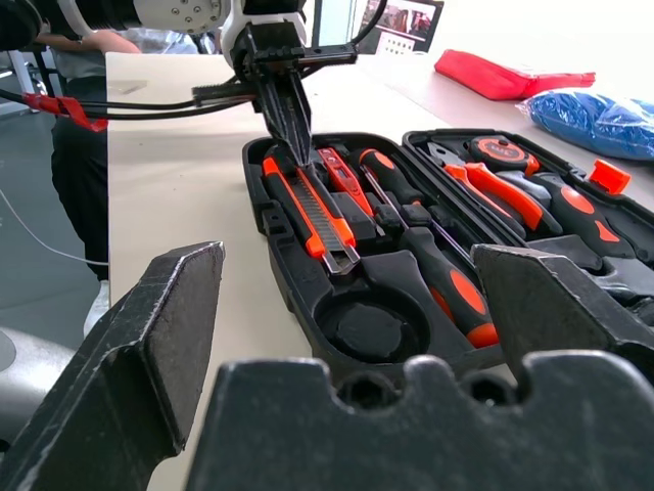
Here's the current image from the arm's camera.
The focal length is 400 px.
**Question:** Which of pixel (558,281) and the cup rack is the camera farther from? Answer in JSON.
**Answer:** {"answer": null}

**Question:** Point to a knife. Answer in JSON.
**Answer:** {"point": [308, 204]}

